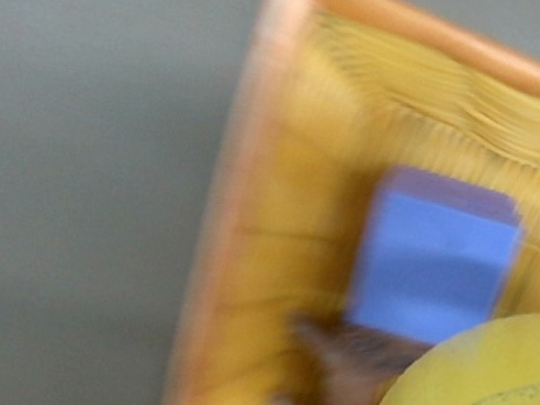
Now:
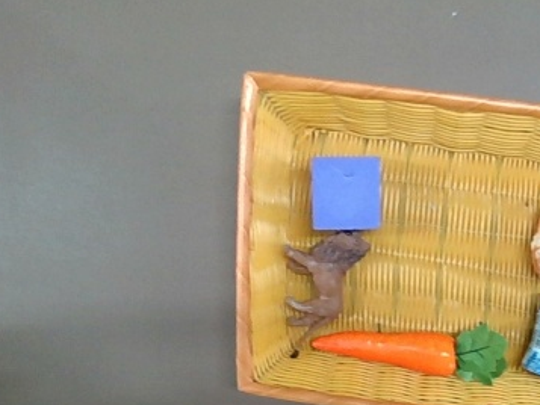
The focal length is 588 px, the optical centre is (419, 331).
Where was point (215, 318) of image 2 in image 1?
[153, 374]
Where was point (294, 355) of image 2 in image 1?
out of view
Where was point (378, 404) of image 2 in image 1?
out of view
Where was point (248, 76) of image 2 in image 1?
out of view
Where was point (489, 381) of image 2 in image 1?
out of view
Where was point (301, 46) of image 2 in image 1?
out of view
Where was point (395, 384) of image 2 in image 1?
out of view
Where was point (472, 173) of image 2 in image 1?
out of view
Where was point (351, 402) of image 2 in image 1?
out of view
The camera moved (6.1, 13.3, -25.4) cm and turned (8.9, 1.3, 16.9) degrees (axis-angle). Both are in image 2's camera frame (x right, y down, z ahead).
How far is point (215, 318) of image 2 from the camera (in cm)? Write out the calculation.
Same point in image 1: (153, 374)
Lens distortion: small
Without the rotation = (153, 374) rotated by (-8.9, -1.3, -16.9) degrees = (166, 549)
Disparity in y = 549 - 318 = 231 px
Pixels from centre = 549 - 331 = 218 px
Depth = (focal length * move down - pixels from centre * move ahead) / disparity = (588 * 13.3 - 218 * (-25.4)) / 231 = (7820.4 - (-5537.2)) / 231 = 13357.6 / 231 = 57.8 cm
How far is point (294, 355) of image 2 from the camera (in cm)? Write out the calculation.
Same point in image 1: out of view, so can't triangulate
Depth by eye: about 56.5 cm
